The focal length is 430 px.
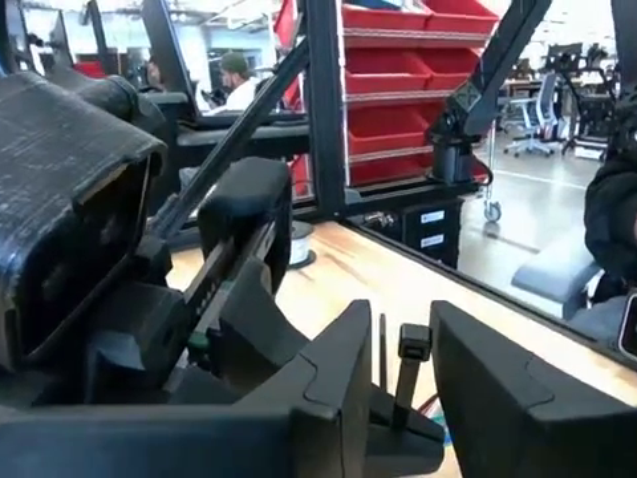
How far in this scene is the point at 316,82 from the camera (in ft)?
1.797

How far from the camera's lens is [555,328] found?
30.7 centimetres

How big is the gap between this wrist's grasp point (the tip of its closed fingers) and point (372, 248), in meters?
0.384

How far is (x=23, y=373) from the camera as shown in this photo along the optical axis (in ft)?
0.374

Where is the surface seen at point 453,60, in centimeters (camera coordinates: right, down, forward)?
(78.3, -103.5, 242.2)

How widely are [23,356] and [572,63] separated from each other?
492.4 cm

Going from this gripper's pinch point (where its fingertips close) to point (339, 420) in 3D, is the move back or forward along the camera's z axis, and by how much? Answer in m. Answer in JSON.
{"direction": "back", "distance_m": 0.063}

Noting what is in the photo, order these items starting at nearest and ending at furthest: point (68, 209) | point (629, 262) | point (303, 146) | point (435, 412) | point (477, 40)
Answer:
point (68, 209)
point (435, 412)
point (629, 262)
point (303, 146)
point (477, 40)

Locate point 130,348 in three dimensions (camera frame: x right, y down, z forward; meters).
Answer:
(-0.052, 0.030, 0.125)

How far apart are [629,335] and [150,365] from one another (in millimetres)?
273

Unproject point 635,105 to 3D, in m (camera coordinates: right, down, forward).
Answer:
(0.350, -0.148, 0.439)

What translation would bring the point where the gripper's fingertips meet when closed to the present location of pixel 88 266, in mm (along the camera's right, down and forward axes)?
(-78, -13, 5)

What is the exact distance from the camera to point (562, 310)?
682 millimetres

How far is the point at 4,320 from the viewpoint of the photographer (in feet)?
0.308

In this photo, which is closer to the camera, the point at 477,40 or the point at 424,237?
the point at 424,237

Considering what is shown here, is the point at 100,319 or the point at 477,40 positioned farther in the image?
the point at 477,40

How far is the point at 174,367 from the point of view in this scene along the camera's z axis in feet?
0.469

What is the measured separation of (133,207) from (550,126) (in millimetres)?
4874

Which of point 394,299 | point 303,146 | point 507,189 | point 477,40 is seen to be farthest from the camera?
point 507,189

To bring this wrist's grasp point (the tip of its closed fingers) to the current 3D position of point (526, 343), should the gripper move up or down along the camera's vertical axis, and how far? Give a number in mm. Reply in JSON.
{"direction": "down", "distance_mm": 56}

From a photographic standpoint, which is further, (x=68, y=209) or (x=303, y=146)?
(x=303, y=146)

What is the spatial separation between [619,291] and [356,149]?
1730mm

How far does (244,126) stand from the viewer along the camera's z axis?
52.8 cm

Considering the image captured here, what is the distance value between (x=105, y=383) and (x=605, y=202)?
29.54 inches

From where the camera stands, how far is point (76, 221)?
9.9cm

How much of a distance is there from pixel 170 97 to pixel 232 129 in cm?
40.1

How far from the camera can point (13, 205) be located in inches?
3.60
